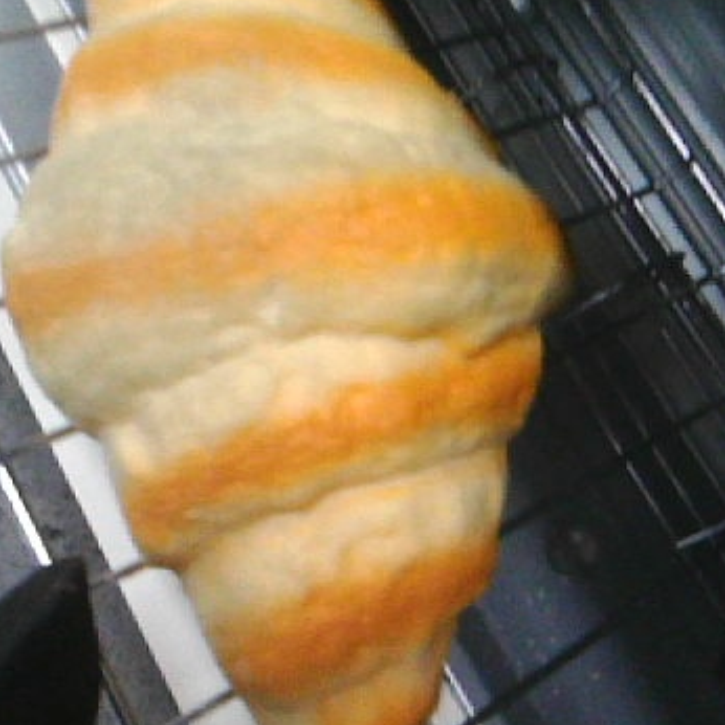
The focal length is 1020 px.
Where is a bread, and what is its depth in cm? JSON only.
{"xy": [283, 327], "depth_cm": 12.5}
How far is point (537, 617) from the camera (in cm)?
22.2
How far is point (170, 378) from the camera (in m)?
0.128
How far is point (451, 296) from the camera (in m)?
0.132
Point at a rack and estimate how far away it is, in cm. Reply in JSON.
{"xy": [669, 348], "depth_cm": 27.2}
